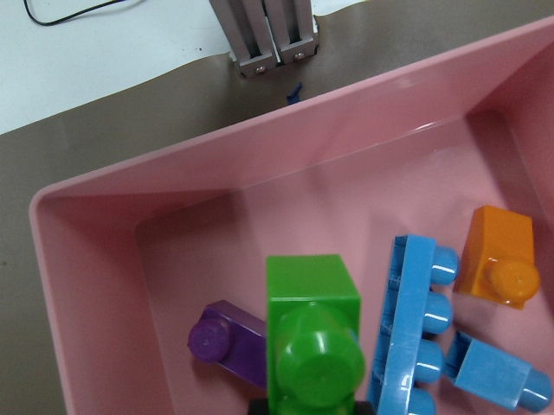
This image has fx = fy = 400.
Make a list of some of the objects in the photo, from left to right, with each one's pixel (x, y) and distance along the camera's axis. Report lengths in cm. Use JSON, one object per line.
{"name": "pink plastic bin", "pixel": [131, 253], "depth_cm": 31.6}
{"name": "purple toy block", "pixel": [225, 334], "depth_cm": 25.1}
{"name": "blue toy block", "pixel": [293, 97], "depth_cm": 32.6}
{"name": "blue toy block", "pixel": [402, 358], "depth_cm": 25.3}
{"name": "blue toy block", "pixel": [486, 371], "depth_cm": 24.6}
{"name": "orange toy block", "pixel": [497, 265], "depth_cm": 23.3}

